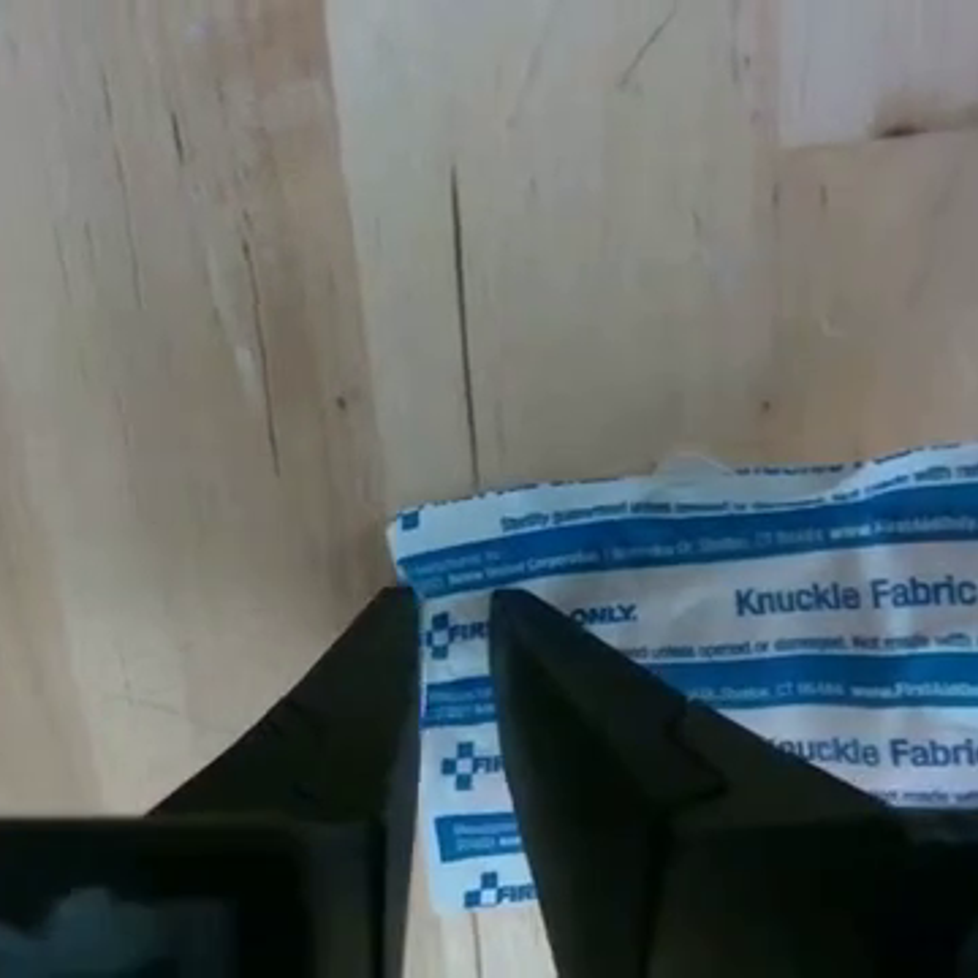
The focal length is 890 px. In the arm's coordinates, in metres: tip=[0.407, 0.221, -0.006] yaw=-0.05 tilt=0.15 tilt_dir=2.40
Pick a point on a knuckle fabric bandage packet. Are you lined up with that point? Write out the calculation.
Knuckle fabric bandage packet: at (832, 653)
Where the gripper would land: (478, 636)
Gap right in the image ≈ 0.040 m
Gap up in the image ≈ 0.003 m
Image right, in the arm's axes = (cos(yaw), sin(yaw)) = (cos(-0.05), sin(-0.05)) = (0.999, -0.050)
Image up, in the arm's axes = (-sin(yaw), cos(yaw)) = (0.050, 0.999)
Move = gap right * image right + gap up * image up = 0.040 * (0.999, -0.050) + 0.003 * (0.050, 0.999) = (0.040, 0.001) m
New position = tip + move = (0.407, 0.221) + (0.040, 0.001) = (0.447, 0.222) m
Distance to move = sqrt(0.040^2 + 0.001^2) = 0.040 m
Lined up (within 0.02 m)? 0.040 >= 0.02, so no
